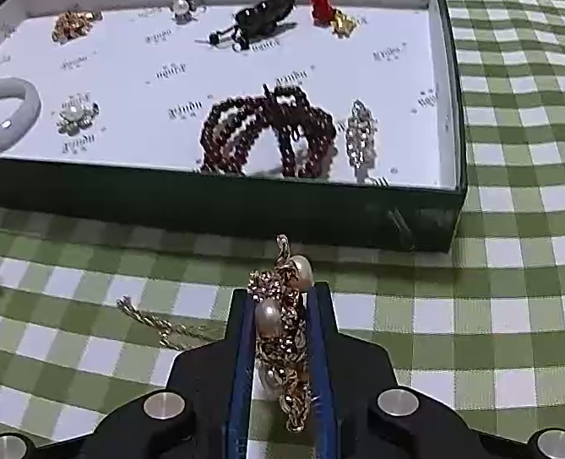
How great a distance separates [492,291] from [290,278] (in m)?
0.10

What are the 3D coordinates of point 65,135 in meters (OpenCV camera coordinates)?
(-0.119, -0.050, 0.263)

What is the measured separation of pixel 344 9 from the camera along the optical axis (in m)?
0.33

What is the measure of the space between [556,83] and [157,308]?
242 mm

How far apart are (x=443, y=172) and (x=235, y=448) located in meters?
0.17

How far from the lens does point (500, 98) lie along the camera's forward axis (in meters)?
0.26

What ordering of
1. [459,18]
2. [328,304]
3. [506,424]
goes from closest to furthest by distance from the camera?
[328,304] → [506,424] → [459,18]

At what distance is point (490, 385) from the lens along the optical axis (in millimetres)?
160

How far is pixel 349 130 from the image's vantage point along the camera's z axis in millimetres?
234

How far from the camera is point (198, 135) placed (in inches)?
9.92

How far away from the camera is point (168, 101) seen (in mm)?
273

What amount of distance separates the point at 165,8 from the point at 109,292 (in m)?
0.24

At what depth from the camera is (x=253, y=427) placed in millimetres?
159

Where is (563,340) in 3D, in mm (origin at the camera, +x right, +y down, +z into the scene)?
(101, 42, 165)

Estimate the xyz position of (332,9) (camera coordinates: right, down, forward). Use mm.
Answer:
(32, -139, 308)

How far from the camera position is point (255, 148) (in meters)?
0.24

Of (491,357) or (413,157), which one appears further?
(413,157)

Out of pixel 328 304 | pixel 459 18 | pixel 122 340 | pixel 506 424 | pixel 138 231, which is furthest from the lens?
pixel 459 18

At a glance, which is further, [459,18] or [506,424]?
[459,18]

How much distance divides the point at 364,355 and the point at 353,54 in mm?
232

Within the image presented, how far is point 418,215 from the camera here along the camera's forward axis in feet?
0.58

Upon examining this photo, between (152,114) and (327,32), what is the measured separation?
0.12 meters

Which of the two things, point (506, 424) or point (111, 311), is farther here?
point (111, 311)
